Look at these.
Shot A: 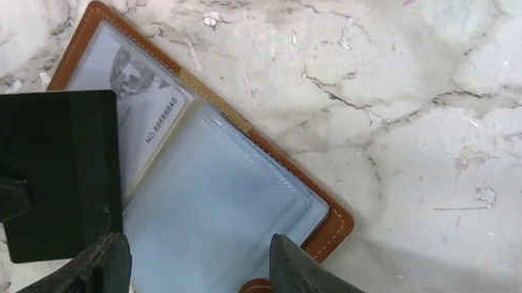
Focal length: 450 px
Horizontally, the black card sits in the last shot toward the left.
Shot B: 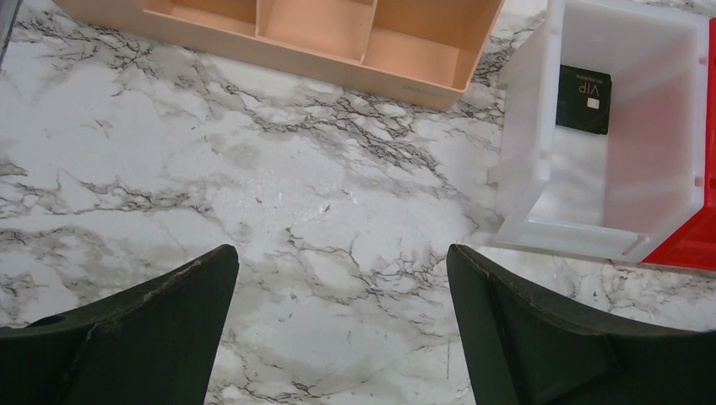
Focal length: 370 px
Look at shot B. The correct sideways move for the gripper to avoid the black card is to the left.
